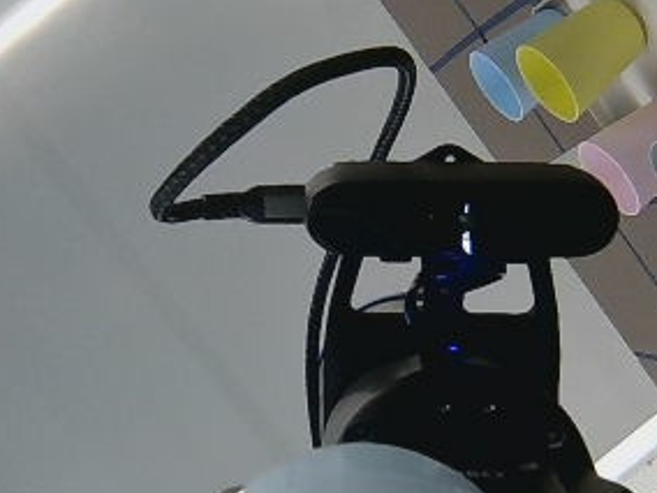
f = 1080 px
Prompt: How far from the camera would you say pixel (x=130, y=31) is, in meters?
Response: Roughly 2.381 m

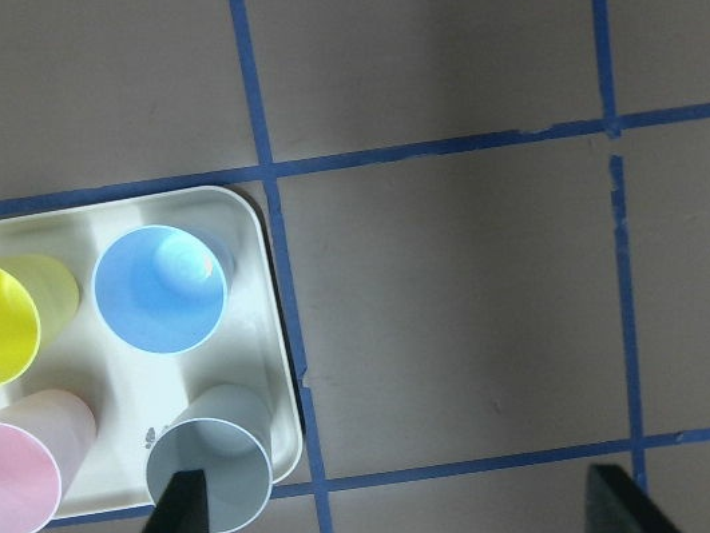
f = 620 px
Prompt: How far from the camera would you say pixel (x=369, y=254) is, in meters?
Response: Roughly 0.438 m

